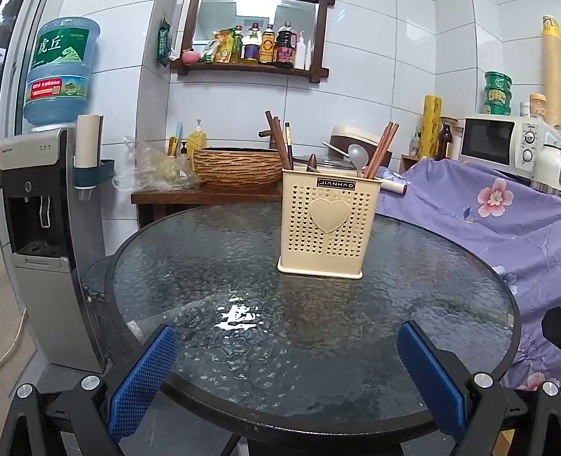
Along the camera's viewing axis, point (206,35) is 1114mm out.
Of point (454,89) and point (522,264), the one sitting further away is point (454,89).
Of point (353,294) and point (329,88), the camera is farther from point (329,88).
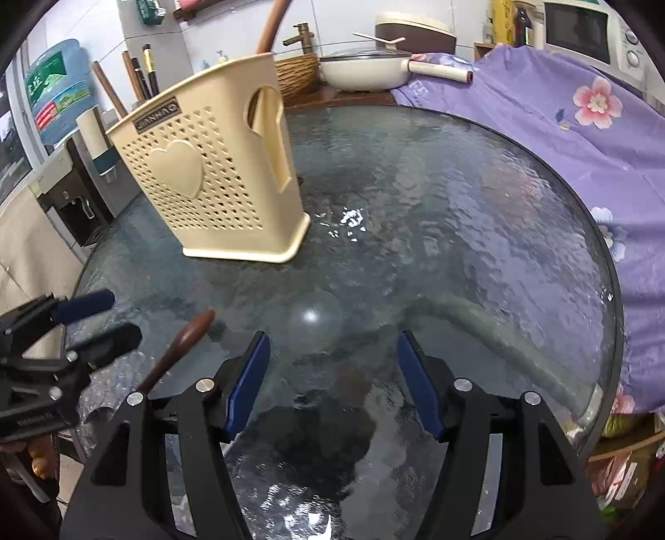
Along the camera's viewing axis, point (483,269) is 176mm out.
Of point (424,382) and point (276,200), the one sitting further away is point (276,200).
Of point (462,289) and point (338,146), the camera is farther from point (338,146).
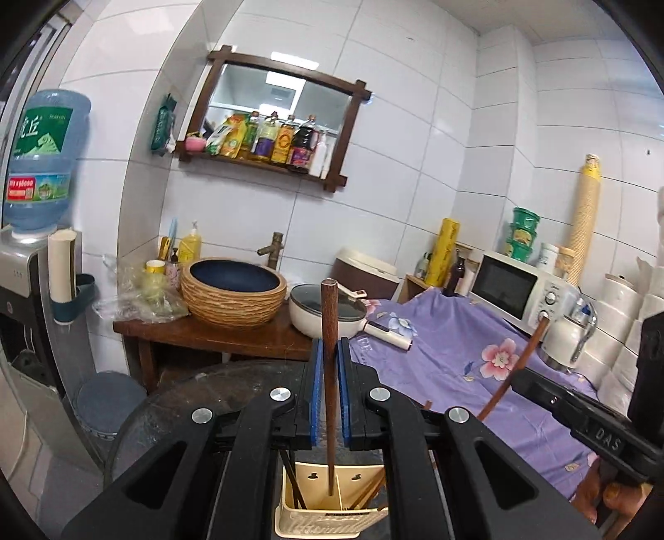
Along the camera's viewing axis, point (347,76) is 923mm out.
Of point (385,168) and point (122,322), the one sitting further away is point (385,168).
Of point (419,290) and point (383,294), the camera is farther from point (419,290).
